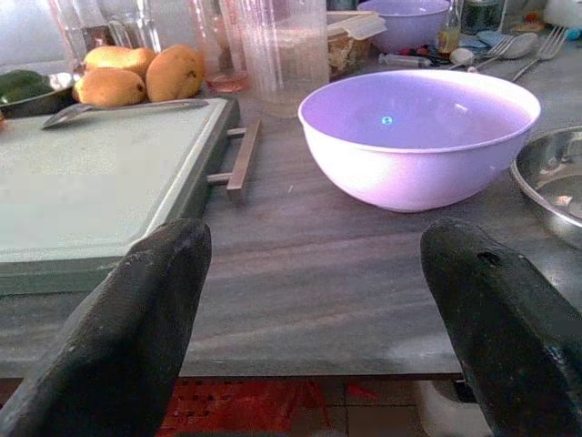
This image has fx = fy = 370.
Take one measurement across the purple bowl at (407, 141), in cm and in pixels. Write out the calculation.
Actual size ≈ 11.3 cm
Opposite edges: (309, 150), (530, 130)
Size in the image = √((530 − 309)² + (150 − 130)²) = 222 px
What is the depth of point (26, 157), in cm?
33.4
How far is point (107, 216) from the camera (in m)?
0.232
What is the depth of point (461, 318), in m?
0.080
